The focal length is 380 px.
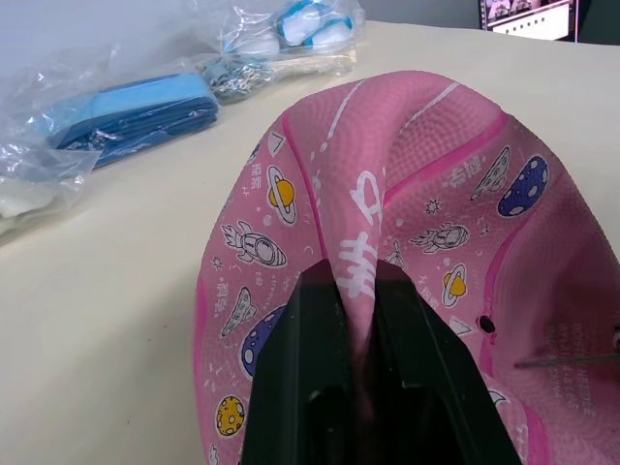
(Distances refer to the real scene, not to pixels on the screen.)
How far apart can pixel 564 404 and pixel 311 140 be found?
12.1 cm

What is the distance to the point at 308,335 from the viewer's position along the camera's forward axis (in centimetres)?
6.2

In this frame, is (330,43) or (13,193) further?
(330,43)

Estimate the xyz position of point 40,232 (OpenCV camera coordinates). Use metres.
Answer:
(-0.256, -0.005, 0.356)

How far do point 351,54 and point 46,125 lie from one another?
0.40 metres

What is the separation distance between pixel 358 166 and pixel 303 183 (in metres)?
0.03

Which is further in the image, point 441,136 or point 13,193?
point 13,193

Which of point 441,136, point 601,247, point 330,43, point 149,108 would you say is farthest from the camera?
point 330,43

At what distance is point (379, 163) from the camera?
3.27 inches

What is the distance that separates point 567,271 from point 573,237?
0.53 inches

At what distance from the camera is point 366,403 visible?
0.217 feet

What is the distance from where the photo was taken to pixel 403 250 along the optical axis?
13.4 centimetres

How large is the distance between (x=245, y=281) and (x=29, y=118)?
41.5 centimetres

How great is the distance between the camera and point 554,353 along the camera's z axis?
14.3 centimetres

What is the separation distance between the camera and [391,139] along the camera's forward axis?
0.09 meters

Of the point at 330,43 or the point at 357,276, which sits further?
the point at 330,43

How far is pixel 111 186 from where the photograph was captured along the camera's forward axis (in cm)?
40.4

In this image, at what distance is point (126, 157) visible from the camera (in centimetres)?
45.1

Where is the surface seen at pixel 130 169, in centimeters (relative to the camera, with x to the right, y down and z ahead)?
(-20.5, -7.7, 42.8)

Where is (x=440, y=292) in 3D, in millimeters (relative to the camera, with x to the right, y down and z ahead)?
(49, 21, 148)

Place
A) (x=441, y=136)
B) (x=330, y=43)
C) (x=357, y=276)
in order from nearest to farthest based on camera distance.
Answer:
(x=357, y=276), (x=441, y=136), (x=330, y=43)

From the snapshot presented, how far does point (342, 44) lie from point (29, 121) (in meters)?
0.44

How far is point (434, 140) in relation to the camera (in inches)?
4.49
